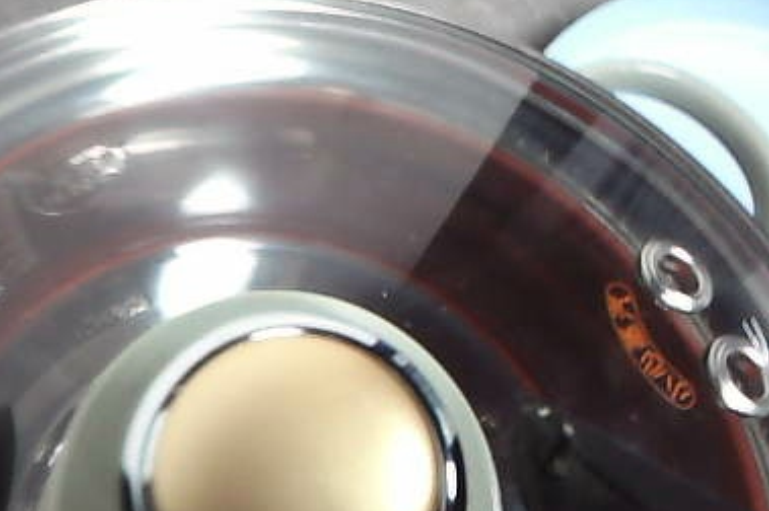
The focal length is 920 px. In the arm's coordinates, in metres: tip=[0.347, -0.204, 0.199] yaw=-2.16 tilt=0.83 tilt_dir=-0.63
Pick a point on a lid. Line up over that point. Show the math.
Lid: pixel (159, 213)
Going straight down, the gripper lands at: (266, 432)
Error right in the image ≈ -0.025 m
Error up in the image ≈ 0.081 m
Image right, in the arm's axes = (cos(yaw), sin(yaw)) = (cos(-2.16), sin(-2.16)) = (-0.556, -0.831)
Image up, in the arm's axes = (-sin(yaw), cos(yaw)) = (0.831, -0.556)
Move = error right × image right + error up × image up = -0.025 × (-0.556, -0.831) + 0.081 × (0.831, -0.556) = (0.081, -0.024) m
Goal = tip + move = (0.347, -0.204) + (0.081, -0.024) = (0.428, -0.228) m
Distance to move = √(0.081² + (-0.024)²) = 0.084 m
Lined up to begin with (within 0.02 m)? 0.084 ≥ 0.02, so no
